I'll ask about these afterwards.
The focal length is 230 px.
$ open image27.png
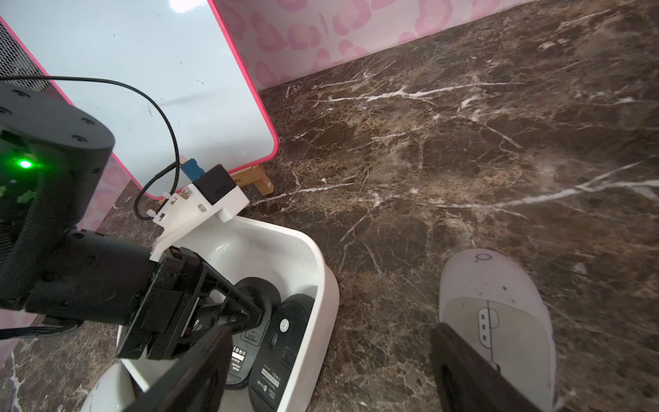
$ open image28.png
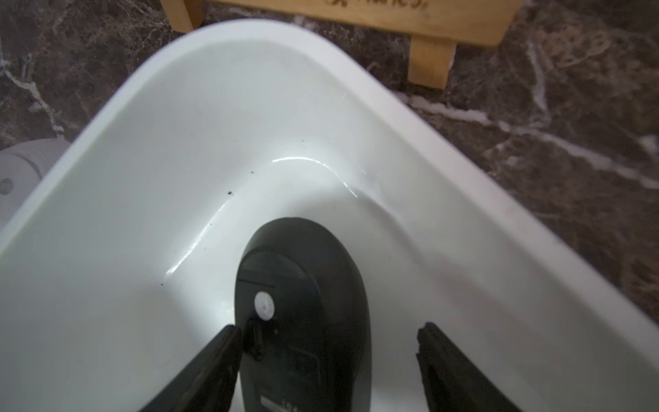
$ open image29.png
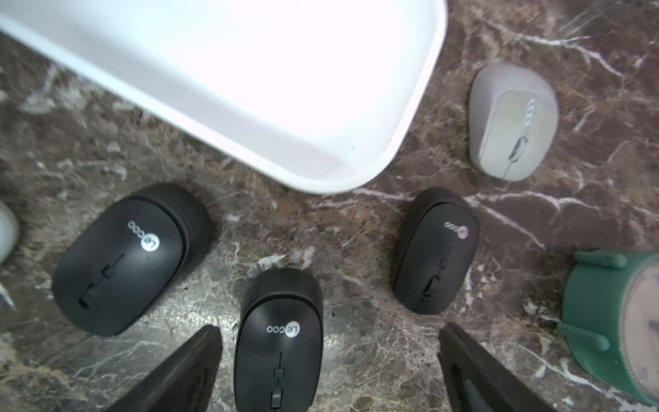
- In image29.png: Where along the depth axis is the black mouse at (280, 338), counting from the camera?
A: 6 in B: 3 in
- A
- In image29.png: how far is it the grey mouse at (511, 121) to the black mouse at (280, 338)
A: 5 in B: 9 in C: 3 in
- B
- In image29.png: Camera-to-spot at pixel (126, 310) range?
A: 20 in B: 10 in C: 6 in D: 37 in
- C
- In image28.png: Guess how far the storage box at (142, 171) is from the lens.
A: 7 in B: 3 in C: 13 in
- B
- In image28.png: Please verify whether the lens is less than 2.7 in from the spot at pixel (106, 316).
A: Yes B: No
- B
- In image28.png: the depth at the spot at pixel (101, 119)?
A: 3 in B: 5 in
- A
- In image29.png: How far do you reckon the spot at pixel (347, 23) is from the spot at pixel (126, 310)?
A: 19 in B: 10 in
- B
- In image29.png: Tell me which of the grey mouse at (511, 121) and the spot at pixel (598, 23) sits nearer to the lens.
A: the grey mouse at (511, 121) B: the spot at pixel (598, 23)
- A
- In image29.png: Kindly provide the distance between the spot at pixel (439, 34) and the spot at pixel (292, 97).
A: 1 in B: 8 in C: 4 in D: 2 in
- C
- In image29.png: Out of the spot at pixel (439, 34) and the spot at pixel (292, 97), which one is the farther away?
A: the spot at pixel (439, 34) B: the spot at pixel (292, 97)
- B
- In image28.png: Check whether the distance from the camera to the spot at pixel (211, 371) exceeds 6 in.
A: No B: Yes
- A
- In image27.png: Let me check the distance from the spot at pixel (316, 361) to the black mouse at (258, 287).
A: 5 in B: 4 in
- B
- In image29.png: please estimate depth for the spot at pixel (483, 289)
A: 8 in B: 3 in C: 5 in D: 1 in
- A
